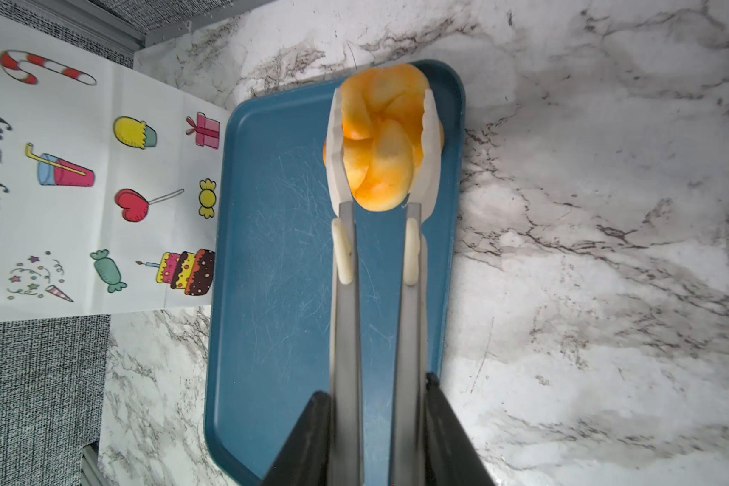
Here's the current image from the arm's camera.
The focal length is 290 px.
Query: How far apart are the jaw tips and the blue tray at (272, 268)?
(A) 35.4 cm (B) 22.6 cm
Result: B
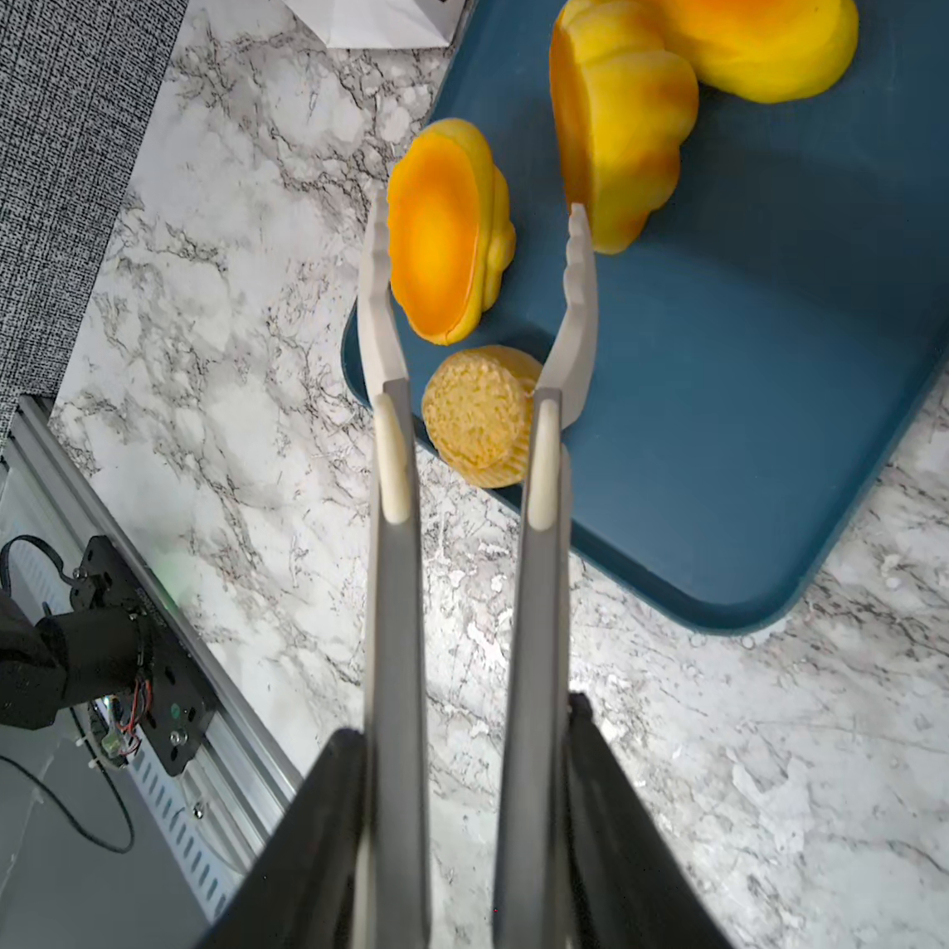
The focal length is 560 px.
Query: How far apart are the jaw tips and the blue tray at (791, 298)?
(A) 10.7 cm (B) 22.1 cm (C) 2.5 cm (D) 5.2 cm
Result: B
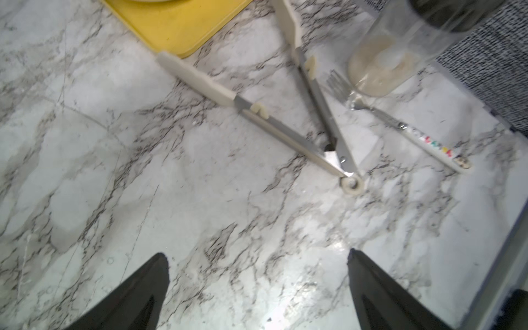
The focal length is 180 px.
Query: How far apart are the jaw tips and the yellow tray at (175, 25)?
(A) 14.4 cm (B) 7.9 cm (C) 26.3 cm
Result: C
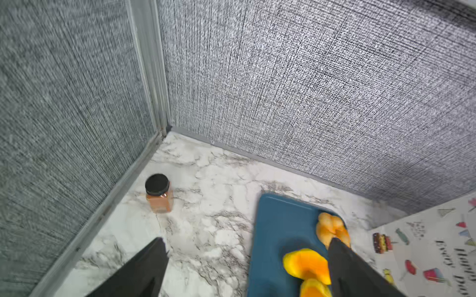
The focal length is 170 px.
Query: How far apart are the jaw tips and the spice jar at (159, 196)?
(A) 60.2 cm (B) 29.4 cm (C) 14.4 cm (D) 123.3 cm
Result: B
